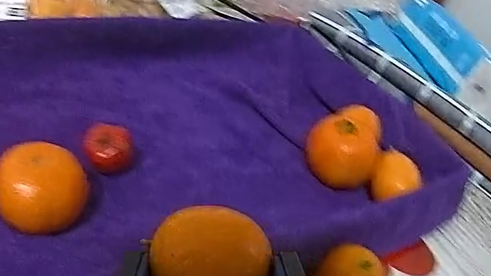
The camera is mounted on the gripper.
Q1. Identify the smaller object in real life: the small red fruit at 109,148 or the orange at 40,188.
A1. small red fruit

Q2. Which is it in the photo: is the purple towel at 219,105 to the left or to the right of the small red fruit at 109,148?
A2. right

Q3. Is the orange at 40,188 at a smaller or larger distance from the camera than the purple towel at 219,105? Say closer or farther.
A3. closer

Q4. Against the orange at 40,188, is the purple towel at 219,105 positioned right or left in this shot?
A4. right

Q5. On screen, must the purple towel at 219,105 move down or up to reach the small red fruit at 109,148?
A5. down

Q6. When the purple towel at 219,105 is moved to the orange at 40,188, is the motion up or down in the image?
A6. down

